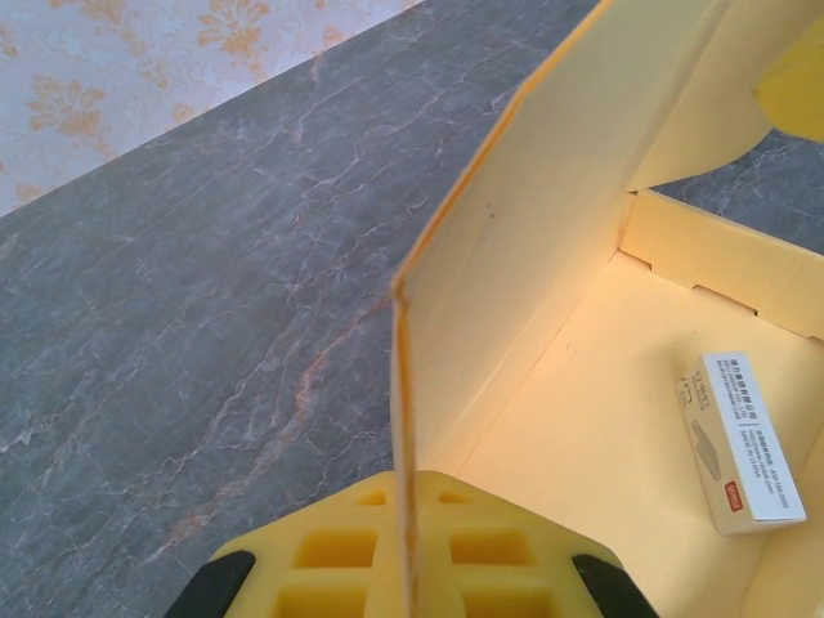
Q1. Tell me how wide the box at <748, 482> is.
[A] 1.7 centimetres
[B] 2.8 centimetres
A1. B

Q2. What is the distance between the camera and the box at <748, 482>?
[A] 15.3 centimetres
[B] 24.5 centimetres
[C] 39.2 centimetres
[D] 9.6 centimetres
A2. A

